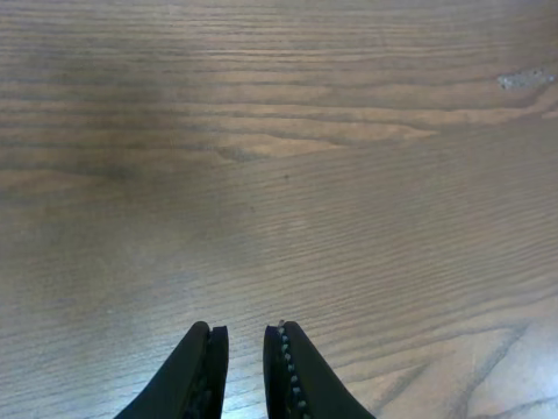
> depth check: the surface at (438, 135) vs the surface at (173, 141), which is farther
surface at (438, 135)
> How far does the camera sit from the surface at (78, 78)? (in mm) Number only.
248
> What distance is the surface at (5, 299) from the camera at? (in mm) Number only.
206
